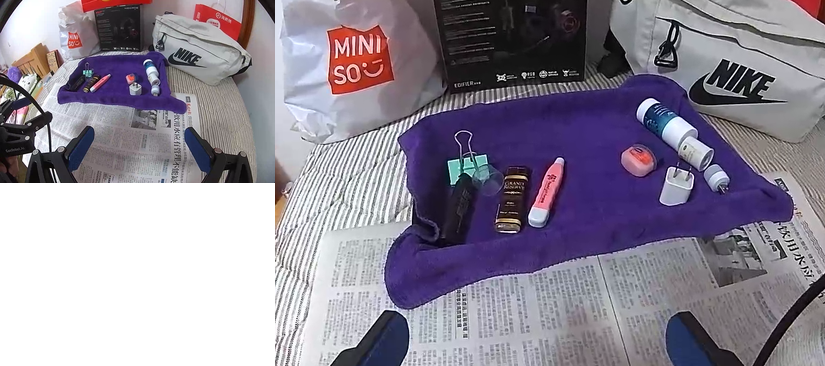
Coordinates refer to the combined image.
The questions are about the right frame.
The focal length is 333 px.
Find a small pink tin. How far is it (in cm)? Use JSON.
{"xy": [639, 161], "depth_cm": 32.2}
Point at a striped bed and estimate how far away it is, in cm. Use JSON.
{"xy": [349, 194], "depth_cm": 34.6}
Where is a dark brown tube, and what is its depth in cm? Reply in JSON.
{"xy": [513, 199], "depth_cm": 30.6}
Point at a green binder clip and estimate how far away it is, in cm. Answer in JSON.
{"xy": [467, 166], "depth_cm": 33.1}
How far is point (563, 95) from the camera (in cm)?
38.5
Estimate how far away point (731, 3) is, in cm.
32.2
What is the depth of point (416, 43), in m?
0.369
